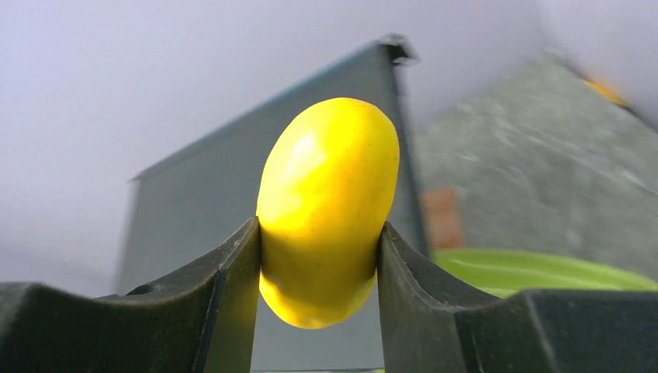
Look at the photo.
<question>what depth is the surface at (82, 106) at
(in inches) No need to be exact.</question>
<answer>23 inches.</answer>
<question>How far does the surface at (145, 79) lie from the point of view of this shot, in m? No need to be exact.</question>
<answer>0.56 metres.</answer>
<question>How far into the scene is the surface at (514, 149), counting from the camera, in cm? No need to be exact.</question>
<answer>54 centimetres.</answer>
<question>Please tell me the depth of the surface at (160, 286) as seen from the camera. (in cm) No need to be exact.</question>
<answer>8 centimetres.</answer>
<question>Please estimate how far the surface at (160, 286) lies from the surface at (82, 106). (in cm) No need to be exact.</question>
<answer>66 centimetres.</answer>
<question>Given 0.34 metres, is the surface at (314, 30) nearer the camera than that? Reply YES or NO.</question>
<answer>NO.</answer>
